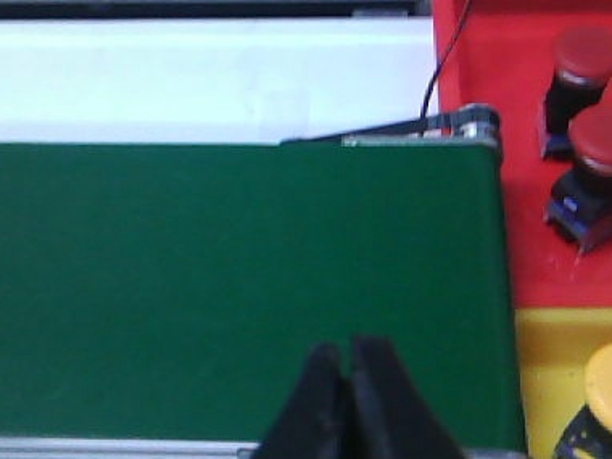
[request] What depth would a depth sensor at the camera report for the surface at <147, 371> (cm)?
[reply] 33.4 centimeters
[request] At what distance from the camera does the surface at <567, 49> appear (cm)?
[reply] 40.5 centimeters
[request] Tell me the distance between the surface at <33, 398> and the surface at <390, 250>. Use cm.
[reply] 16.1 centimeters
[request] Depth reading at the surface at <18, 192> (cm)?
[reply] 39.1 centimeters
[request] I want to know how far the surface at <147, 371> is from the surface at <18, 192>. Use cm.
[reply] 12.0 centimeters
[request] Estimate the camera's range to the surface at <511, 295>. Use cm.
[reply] 34.5 centimeters
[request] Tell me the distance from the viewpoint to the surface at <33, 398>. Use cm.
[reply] 33.2 centimeters
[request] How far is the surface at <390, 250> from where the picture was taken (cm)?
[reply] 35.7 centimeters
